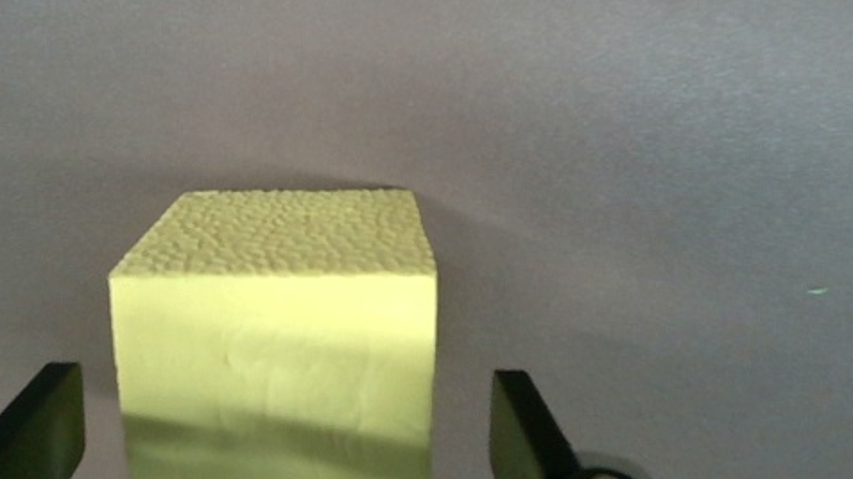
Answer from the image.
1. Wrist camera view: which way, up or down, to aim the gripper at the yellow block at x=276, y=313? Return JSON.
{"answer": "up"}
